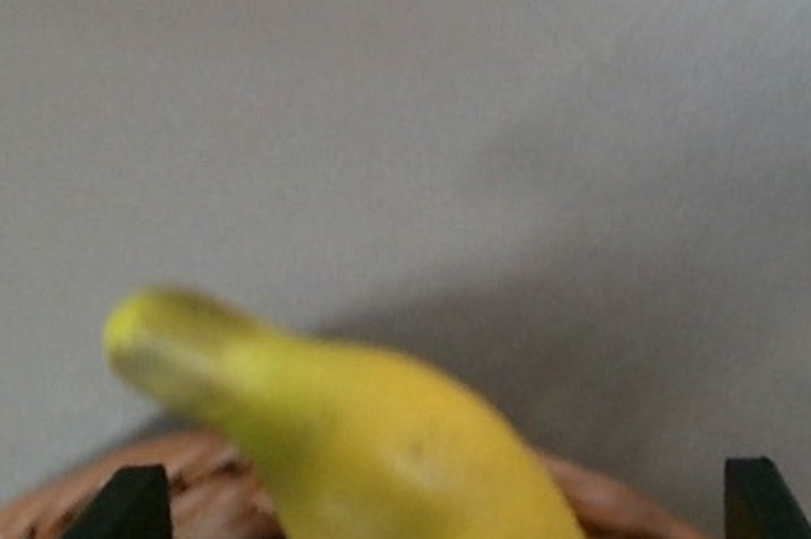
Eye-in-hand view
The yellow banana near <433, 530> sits 2.8 centimetres from the gripper's fingertips.
